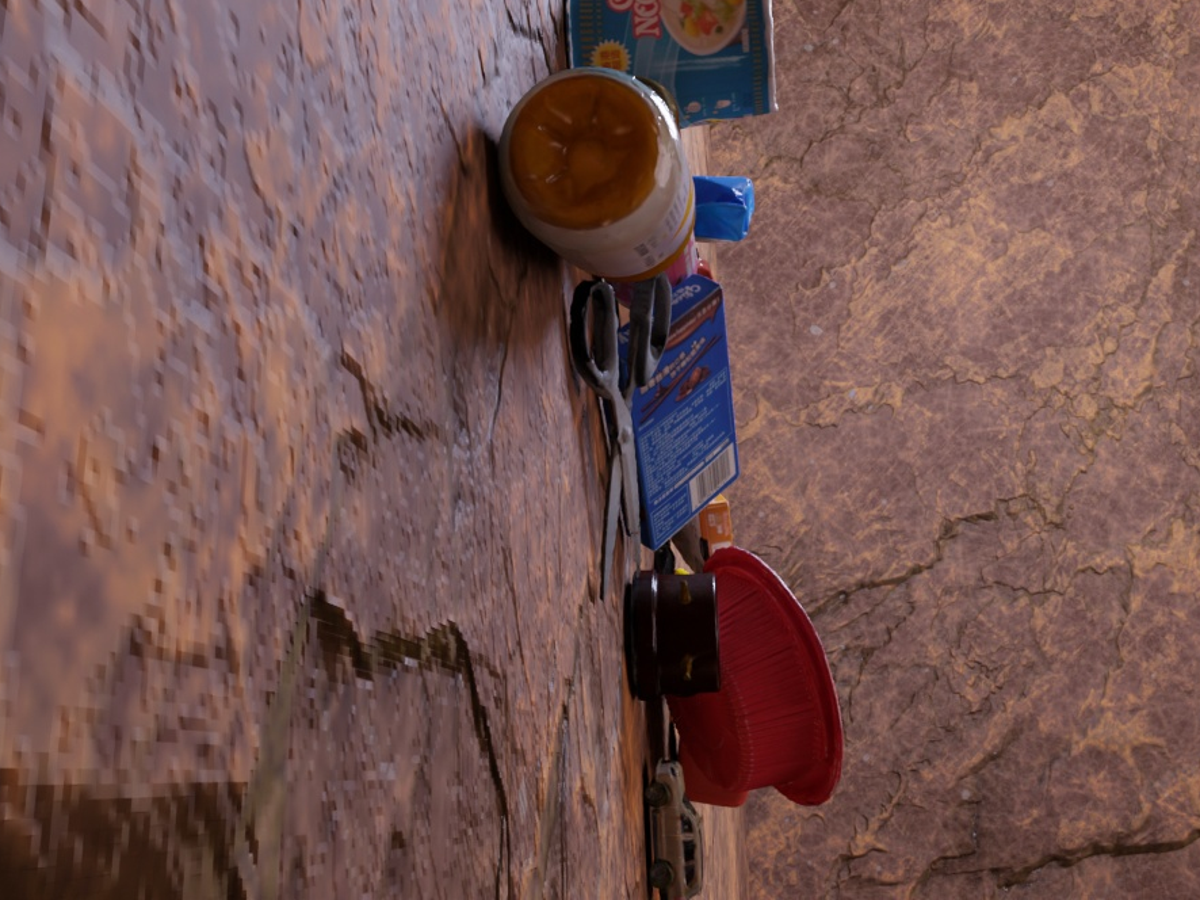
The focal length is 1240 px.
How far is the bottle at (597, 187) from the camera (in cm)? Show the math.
Edge pixels: (610, 68), (610, 281)
Physical size ≈ 9.0 cm
Size in pixels = 281 − 68 = 213 px
Distance = focal length × physical size / size in pixels = 1240 × 9.0 / 213 = 52.4 cm
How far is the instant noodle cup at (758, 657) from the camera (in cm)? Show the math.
Edge pixels: (738, 547), (738, 806)
Physical size ≈ 18.7 cm
Size in pixels = 806 − 547 = 259 px
Distance = focal length × physical size / size in pixels = 1240 × 18.7 / 259 = 89.5 cm
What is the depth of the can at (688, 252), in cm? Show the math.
Edge pixels: (655, 80), (630, 307)
Physical size ≈ 12.6 cm
Size in pixels = √((655 − 630)² + (307 − 80)²) = 228 px
Distance = focal length × physical size / size in pixels = 1240 × 12.6 / 228 = 68.5 cm
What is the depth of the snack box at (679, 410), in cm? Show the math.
Edge pixels: (672, 289), (693, 520)
Physical size ≈ 13.9 cm
Size in pixels = √((693 − 672)² + (520 − 289)²) = 232 px
Distance = focal length × physical size / size in pixels = 1240 × 13.9 / 232 = 74.3 cm
